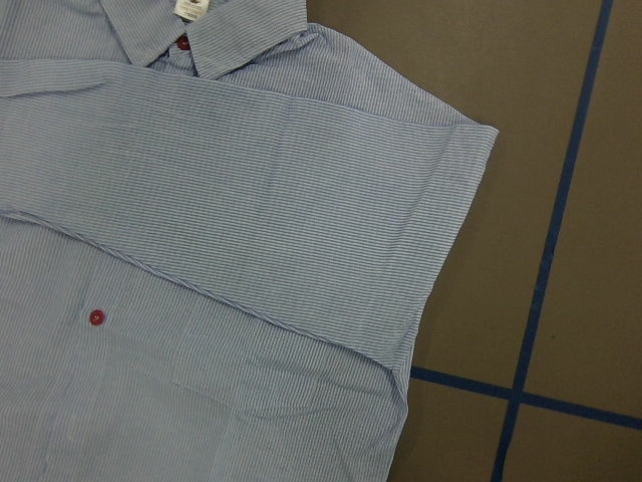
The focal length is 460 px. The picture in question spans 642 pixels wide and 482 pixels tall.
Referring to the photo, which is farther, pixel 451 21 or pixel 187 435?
pixel 451 21

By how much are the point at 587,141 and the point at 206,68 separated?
0.34 metres

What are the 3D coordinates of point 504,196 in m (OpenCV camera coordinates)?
(0.160, -0.038, 0.408)

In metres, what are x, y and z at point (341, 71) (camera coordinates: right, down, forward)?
(0.017, -0.144, 0.399)

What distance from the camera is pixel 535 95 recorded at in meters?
0.41

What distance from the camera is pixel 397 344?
0.39m

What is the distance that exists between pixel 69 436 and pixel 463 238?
36.3 cm

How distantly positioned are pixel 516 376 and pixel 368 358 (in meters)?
0.13

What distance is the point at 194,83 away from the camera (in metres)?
0.39

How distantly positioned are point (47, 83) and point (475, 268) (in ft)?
1.28

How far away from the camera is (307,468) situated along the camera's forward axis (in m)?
0.38

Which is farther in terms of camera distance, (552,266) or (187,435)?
(552,266)

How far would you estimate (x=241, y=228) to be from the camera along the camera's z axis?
0.39 meters

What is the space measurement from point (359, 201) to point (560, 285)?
0.19 meters

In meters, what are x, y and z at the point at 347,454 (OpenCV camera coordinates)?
(0.021, 0.178, 0.385)

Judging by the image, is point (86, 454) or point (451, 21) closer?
point (86, 454)

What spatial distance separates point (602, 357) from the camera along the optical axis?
406 millimetres

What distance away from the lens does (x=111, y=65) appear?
0.38m

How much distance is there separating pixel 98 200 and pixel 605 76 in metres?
0.46

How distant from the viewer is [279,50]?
39.5 centimetres

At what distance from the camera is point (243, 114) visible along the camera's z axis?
39.3 centimetres
